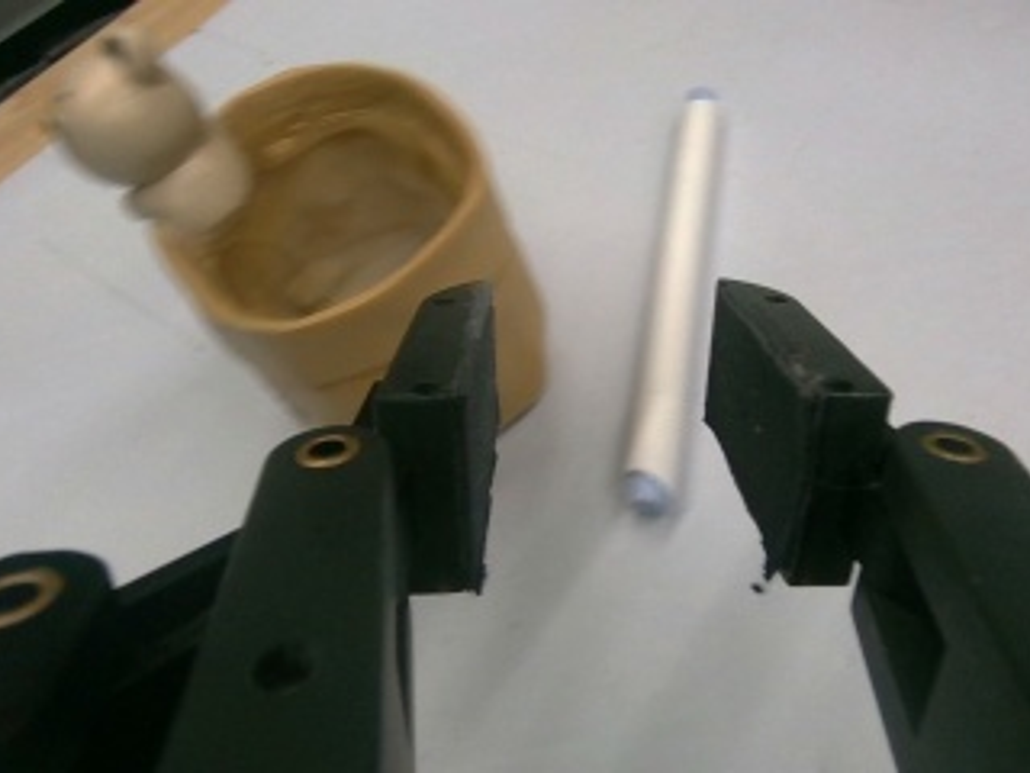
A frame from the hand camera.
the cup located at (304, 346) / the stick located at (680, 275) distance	11 cm
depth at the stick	20 cm
